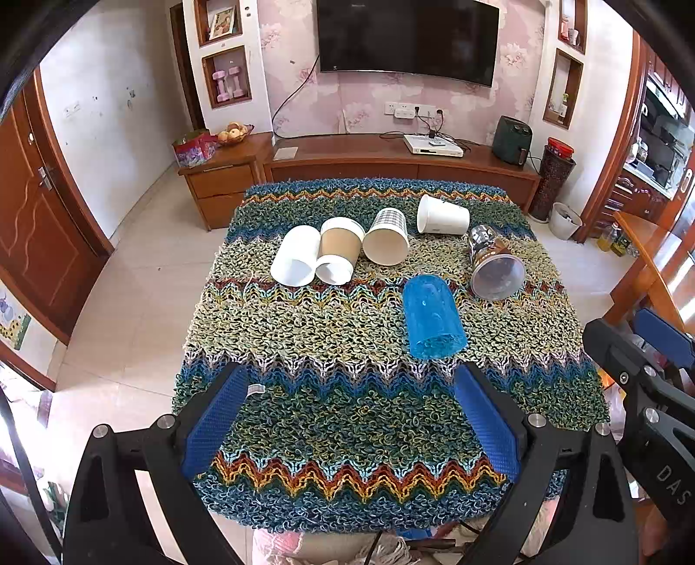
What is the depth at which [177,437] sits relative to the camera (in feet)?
0.193

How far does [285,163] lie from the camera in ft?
4.128

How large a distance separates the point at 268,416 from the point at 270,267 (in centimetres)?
24.4

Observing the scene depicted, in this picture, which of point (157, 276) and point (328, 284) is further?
point (157, 276)

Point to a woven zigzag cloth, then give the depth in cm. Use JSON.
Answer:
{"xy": [330, 317], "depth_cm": 37.5}

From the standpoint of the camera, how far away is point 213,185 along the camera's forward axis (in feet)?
4.023

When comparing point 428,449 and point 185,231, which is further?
point 185,231

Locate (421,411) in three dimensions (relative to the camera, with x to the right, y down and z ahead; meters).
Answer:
(0.088, 0.145, 0.291)

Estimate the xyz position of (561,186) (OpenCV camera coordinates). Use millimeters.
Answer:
(1361, -667, 1202)

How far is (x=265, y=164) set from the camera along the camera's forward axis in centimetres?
125.7

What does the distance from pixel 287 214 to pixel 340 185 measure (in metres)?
0.151

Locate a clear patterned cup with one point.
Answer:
(495,263)

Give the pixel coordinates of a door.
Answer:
[34,208]

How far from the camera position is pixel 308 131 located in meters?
1.475

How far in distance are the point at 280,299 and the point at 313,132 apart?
4.886 ft

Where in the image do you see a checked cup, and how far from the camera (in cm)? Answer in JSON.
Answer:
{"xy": [386, 237], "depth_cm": 39.1}

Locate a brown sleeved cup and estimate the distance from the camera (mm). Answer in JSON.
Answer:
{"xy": [338, 252], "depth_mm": 384}

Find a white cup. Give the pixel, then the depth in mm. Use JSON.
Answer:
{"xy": [296, 256], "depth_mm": 382}

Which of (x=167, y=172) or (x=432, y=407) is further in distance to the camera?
(x=167, y=172)

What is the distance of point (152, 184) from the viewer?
6.493 ft

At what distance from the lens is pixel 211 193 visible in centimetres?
126.7

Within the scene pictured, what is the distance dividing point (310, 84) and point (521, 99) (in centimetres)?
133.9

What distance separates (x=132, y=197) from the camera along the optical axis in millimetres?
1757
